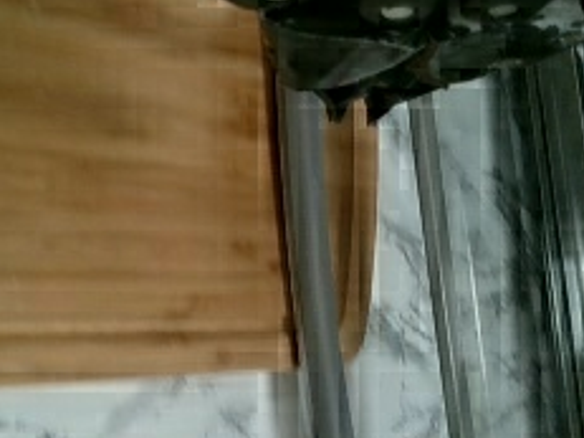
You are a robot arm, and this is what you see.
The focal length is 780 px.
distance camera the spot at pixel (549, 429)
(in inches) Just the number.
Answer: 17.7
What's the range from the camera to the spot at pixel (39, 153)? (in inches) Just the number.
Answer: 10.5
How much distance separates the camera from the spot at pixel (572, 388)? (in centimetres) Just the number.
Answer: 44.0
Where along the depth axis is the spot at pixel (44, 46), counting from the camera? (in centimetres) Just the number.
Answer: 27.6
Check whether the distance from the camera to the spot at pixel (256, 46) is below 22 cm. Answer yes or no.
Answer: no
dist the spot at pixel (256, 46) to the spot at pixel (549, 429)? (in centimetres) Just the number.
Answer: 27.2
